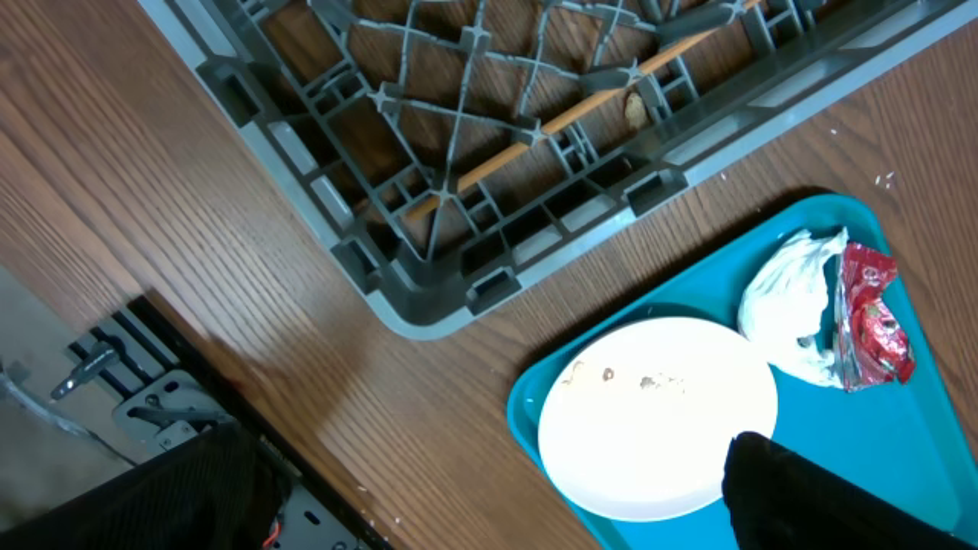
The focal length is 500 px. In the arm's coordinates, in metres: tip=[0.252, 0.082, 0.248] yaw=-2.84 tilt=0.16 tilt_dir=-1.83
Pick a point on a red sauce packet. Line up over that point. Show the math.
Red sauce packet: pixel (874, 356)
Spot straight below the gripper: (458, 208)
Offset right in the picture: about 0.318 m
Offset up in the picture: about -0.113 m
Picture right, in the arm's axes = (cos(yaw), sin(yaw)) = (cos(-2.84), sin(-2.84)) = (-0.955, -0.297)
Picture up, in the arm's axes = (-sin(yaw), cos(yaw)) = (0.297, -0.955)
Move = offset right * picture right + offset up * picture up = 0.318 * (-0.955, -0.297) + (-0.113) * (0.297, -0.955) = (-0.337, 0.013) m
Goal = tip + move = (0.252, 0.082) + (-0.337, 0.013) = (-0.085, 0.095) m
Distance to move = sqrt((-0.337)^2 + 0.013^2) = 0.337 m
Lined up already (within 0.02 m)? 0.337 >= 0.02, so no
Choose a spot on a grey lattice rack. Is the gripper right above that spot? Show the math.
Grey lattice rack: pixel (430, 289)
Spot straight below the gripper: (458, 208)
Offset right in the picture: about -0.017 m
Offset up in the picture: about -0.039 m
Picture right, in the arm's axes = (cos(yaw), sin(yaw)) = (cos(-2.84), sin(-2.84)) = (-0.955, -0.297)
Picture up, in the arm's axes = (-sin(yaw), cos(yaw)) = (0.297, -0.955)
Move = offset right * picture right + offset up * picture up = -0.017 * (-0.955, -0.297) + (-0.039) * (0.297, -0.955) = (0.005, 0.042) m
Goal = tip + move = (0.252, 0.082) + (0.005, 0.042) = (0.257, 0.124) m
Distance to move = sqrt(0.005^2 + 0.042^2) = 0.042 m
Lined up (within 0.02 m)? 0.042 >= 0.02, so no
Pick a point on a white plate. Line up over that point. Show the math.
White plate: pixel (663, 388)
Spot straight below the gripper: (458, 208)
Offset right in the picture: about 0.160 m
Offset up in the picture: about -0.143 m
Picture right, in the arm's axes = (cos(yaw), sin(yaw)) = (cos(-2.84), sin(-2.84)) = (-0.955, -0.297)
Picture up, in the arm's axes = (-sin(yaw), cos(yaw)) = (0.297, -0.955)
Move = offset right * picture right + offset up * picture up = 0.160 * (-0.955, -0.297) + (-0.143) * (0.297, -0.955) = (-0.195, 0.089) m
Goal = tip + move = (0.252, 0.082) + (-0.195, 0.089) = (0.057, 0.171) m
Distance to move = sqrt((-0.195)^2 + 0.089^2) = 0.214 m
Lined up already (within 0.02 m)? 0.214 >= 0.02, so no
